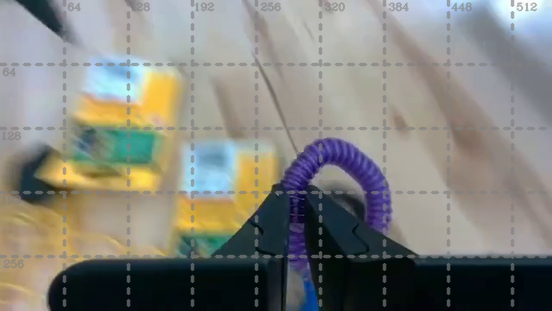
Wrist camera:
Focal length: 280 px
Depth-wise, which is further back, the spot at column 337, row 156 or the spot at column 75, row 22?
spot at column 75, row 22
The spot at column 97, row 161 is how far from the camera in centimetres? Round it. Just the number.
20
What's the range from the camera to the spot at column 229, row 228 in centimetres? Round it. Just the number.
18
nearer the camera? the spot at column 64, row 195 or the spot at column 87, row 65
spot at column 64, row 195
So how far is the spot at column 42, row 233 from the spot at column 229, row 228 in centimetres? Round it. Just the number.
15
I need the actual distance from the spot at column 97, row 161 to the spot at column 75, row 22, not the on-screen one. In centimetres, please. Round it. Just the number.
20
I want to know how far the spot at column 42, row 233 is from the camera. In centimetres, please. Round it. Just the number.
21
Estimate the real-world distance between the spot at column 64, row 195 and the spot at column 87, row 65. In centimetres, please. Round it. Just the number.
13
